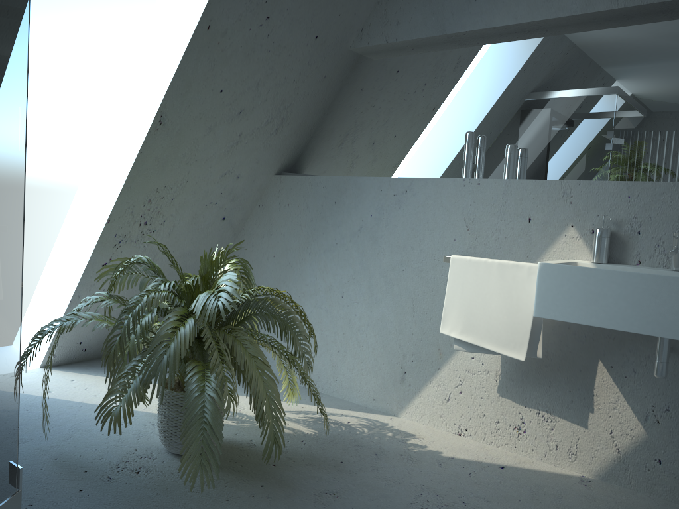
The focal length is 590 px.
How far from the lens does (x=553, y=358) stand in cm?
253

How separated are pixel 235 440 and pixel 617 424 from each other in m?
1.60

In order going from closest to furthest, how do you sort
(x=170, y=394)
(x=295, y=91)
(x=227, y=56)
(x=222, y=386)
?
(x=222, y=386) → (x=170, y=394) → (x=227, y=56) → (x=295, y=91)

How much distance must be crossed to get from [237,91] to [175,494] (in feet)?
6.09

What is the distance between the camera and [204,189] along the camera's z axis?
3.26 metres

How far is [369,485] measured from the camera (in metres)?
2.24

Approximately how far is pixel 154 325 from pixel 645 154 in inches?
87.5

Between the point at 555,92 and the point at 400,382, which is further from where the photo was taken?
the point at 400,382

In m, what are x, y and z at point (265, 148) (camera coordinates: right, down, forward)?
(-0.42, -0.60, 3.33)

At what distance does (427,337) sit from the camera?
9.56 feet

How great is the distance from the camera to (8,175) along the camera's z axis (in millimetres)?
1099

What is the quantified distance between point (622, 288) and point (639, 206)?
0.50 m

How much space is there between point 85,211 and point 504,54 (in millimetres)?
2262

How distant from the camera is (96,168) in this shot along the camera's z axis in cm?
303

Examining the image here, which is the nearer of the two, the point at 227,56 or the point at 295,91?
the point at 227,56

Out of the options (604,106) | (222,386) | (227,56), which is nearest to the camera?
(222,386)

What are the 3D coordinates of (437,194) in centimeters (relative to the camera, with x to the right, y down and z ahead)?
(48, -29, 286)

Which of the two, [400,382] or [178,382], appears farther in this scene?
[400,382]

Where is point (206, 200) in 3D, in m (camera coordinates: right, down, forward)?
(-0.75, -0.31, 3.34)

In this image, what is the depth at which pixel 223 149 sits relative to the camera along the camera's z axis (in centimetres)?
313

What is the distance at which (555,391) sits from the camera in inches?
99.5

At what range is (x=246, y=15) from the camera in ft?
8.65

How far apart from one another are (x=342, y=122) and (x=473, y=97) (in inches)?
32.0
